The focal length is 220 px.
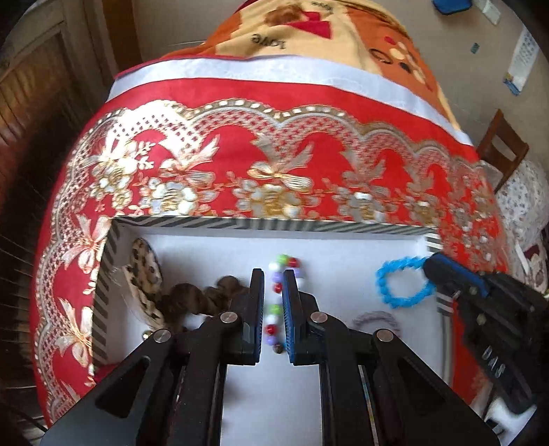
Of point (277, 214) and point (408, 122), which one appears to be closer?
point (277, 214)

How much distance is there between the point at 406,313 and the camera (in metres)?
0.185

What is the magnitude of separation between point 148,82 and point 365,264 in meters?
0.360

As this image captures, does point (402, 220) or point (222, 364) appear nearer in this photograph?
point (222, 364)

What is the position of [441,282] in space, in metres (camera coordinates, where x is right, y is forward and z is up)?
(0.117, 0.114, -0.041)

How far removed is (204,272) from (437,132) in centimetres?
41.8

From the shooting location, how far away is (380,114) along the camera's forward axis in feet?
0.843

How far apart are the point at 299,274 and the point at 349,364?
13.6 centimetres

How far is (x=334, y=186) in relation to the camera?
242mm

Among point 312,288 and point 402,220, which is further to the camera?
point 402,220

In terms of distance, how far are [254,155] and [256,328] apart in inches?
7.69

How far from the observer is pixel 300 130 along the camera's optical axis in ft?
0.777

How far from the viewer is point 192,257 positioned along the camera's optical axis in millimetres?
182

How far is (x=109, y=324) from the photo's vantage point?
128 millimetres

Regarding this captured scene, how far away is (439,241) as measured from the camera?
187mm

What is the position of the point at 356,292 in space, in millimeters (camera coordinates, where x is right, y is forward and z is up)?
(79, 189, -67)

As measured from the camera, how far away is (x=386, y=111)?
10.20 inches
